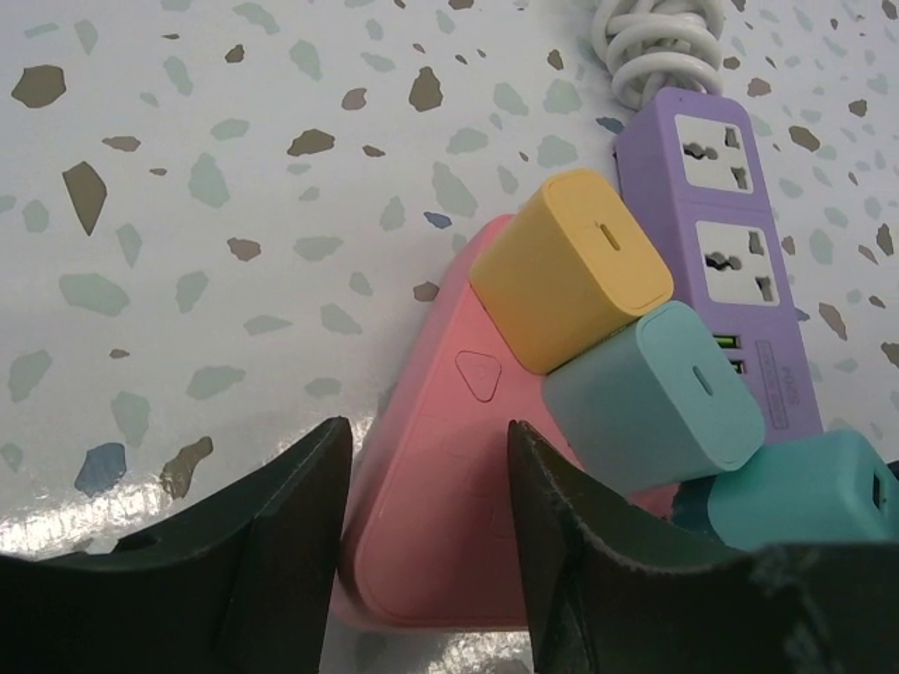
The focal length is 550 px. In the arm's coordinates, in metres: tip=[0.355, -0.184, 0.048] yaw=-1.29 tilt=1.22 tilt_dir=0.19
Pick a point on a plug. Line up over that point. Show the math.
Plug: at (572, 273)
Going straight down, the gripper lands at: (428, 431)
Error right in the picture ≈ 0.029 m
Error up in the picture ≈ 0.034 m
Picture right, in the arm's axes = (cos(yaw), sin(yaw)) = (cos(-1.29), sin(-1.29)) = (0.277, -0.961)
Picture up, in the arm's axes = (-sin(yaw), cos(yaw)) = (0.961, 0.277)
Move = error right · picture right + error up · picture up = 0.029 · (0.277, -0.961) + 0.034 · (0.961, 0.277) = (0.041, -0.018) m
Target = tip + move = (0.355, -0.184) + (0.041, -0.018) = (0.396, -0.202) m
Length of the move = √(0.041² + (-0.018)²) = 0.045 m
Already lined up (within 0.02 m)? 0.045 ≥ 0.02, so no
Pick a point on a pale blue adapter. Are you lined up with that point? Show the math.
Pale blue adapter: at (653, 410)
Going straight down, the gripper lands at: (428, 431)
Error right in the picture ≈ 0.048 m
Error up in the picture ≈ 0.002 m
Picture right, in the arm's axes = (cos(yaw), sin(yaw)) = (cos(-1.29), sin(-1.29)) = (0.277, -0.961)
Picture up, in the arm's axes = (-sin(yaw), cos(yaw)) = (0.961, 0.277)
Move = error right · picture right + error up · picture up = 0.048 · (0.277, -0.961) + 0.002 · (0.961, 0.277) = (0.015, -0.046) m
Target = tip + move = (0.355, -0.184) + (0.015, -0.046) = (0.370, -0.230) m
Length of the move = √(0.015² + (-0.046)²) = 0.048 m
Lined up (within 0.02 m)? 0.048 ≥ 0.02, so no
